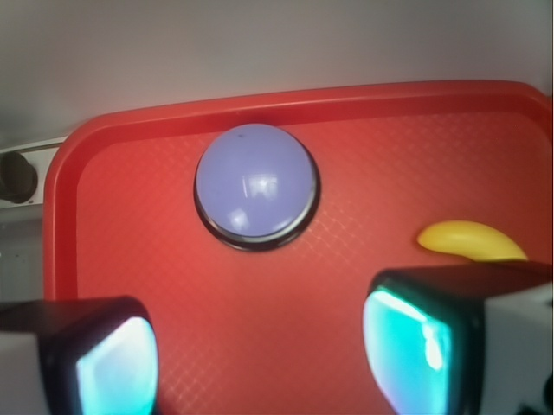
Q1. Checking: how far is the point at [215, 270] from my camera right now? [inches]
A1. 7.9

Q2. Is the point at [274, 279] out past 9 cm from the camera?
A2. Yes

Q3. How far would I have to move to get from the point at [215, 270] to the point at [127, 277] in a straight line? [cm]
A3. 6.6

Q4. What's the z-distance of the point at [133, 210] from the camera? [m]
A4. 0.210

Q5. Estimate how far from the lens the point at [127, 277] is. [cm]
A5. 20.3

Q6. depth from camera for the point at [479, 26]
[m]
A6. 0.146

